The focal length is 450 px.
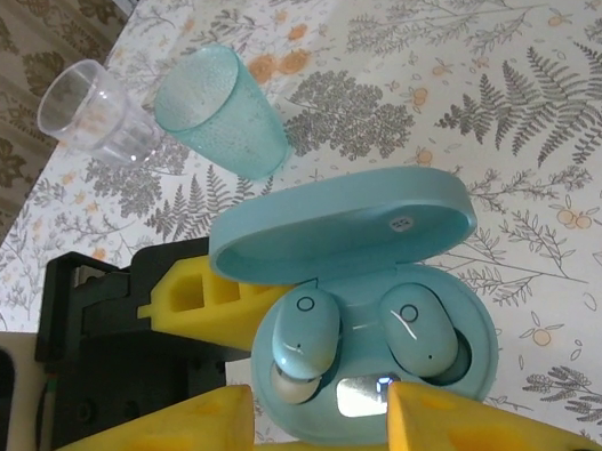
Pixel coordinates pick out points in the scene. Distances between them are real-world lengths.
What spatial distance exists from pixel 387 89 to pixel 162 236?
246 mm

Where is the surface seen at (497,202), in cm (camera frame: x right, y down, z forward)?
(13.2, -1.5, 29.6)

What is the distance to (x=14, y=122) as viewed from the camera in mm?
614

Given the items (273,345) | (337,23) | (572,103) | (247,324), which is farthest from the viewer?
(337,23)

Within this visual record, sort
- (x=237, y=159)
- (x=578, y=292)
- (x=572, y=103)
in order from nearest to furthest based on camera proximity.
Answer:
(x=578, y=292)
(x=572, y=103)
(x=237, y=159)

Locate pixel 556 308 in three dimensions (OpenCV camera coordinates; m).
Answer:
(0.151, 0.049, 0.255)

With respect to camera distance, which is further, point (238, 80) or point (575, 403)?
point (238, 80)

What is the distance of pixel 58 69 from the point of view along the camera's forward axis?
648 millimetres

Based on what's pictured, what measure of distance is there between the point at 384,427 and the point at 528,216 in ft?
0.765

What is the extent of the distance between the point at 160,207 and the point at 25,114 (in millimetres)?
327

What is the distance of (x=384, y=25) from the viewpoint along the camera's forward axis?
1.334ft

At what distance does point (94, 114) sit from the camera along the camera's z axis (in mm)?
438

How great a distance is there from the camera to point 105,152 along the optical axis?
458 millimetres

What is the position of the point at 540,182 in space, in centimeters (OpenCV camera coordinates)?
(15.8, -2.9, 28.8)

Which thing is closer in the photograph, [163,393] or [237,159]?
[163,393]

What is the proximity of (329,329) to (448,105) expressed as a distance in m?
0.288

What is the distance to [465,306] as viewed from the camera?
0.334 feet

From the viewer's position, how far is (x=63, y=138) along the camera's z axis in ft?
1.432

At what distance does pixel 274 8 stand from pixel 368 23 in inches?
4.99

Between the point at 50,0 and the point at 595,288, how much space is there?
0.722m

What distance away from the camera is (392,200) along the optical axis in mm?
81

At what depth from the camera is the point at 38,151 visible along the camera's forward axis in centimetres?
64.6
